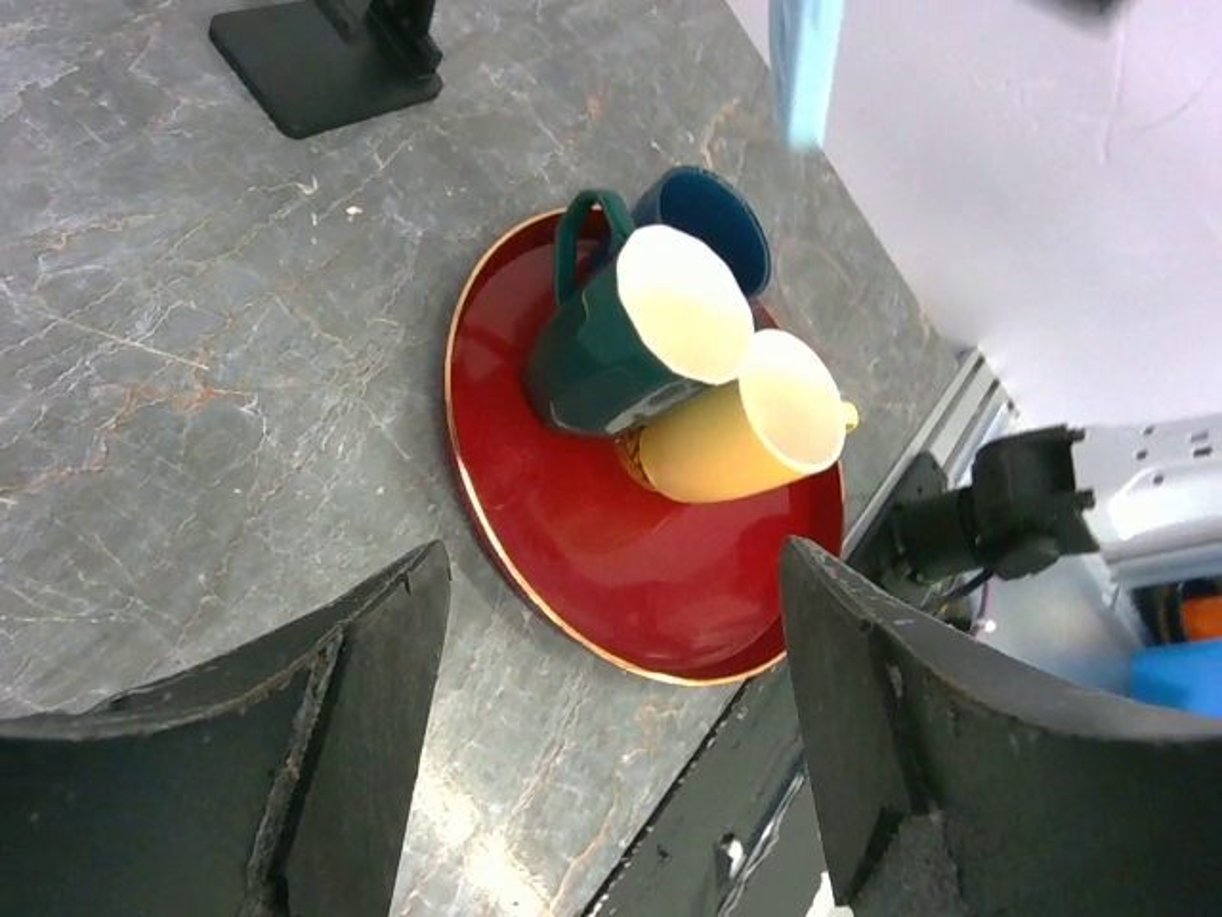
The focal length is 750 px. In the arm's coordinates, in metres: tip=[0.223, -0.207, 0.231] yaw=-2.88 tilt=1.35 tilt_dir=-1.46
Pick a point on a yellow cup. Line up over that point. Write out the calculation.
Yellow cup: at (753, 434)
Going straight down, the gripper lands at: (330, 684)
Offset right in the image ≈ 0.162 m
Offset up in the image ≈ 0.121 m
Image right, in the arm's axes = (cos(yaw), sin(yaw)) = (cos(-2.88), sin(-2.88)) = (-0.966, -0.259)
Image up, in the arm's axes = (-sin(yaw), cos(yaw)) = (0.259, -0.966)
Move = offset right × image right + offset up × image up = 0.162 × (-0.966, -0.259) + 0.121 × (0.259, -0.966) = (-0.125, -0.159) m
Goal = tip + move = (0.223, -0.207) + (-0.125, -0.159) = (0.098, -0.366) m
Length of the move = √((-0.125)² + (-0.159)²) = 0.202 m
Already lined up (within 0.02 m)? 0.202 ≥ 0.02, so no
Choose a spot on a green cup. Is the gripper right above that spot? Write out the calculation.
Green cup: at (655, 329)
Going straight down, the gripper lands at: (330, 684)
Offset right in the image ≈ 0.091 m
Offset up in the image ≈ 0.148 m
Image right, in the arm's axes = (cos(yaw), sin(yaw)) = (cos(-2.88), sin(-2.88)) = (-0.966, -0.259)
Image up, in the arm's axes = (-sin(yaw), cos(yaw)) = (0.259, -0.966)
Move = offset right × image right + offset up × image up = 0.091 × (-0.966, -0.259) + 0.148 × (0.259, -0.966) = (-0.050, -0.167) m
Goal = tip + move = (0.223, -0.207) + (-0.050, -0.167) = (0.173, -0.374) m
Length of the move = √((-0.050)² + (-0.167)²) = 0.174 m
Lined up (within 0.02 m)? 0.174 ≥ 0.02, so no
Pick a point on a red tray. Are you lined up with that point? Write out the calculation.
Red tray: at (659, 583)
Going straight down, the gripper lands at: (330, 684)
Offset right in the image ≈ 0.177 m
Offset up in the image ≈ 0.071 m
Image right, in the arm's axes = (cos(yaw), sin(yaw)) = (cos(-2.88), sin(-2.88)) = (-0.966, -0.259)
Image up, in the arm's axes = (-sin(yaw), cos(yaw)) = (0.259, -0.966)
Move = offset right × image right + offset up × image up = 0.177 × (-0.966, -0.259) + 0.071 × (0.259, -0.966) = (-0.153, -0.114) m
Goal = tip + move = (0.223, -0.207) + (-0.153, -0.114) = (0.070, -0.321) m
Length of the move = √((-0.153)² + (-0.114)²) = 0.191 m
Lined up (within 0.02 m)? 0.191 ≥ 0.02, so no
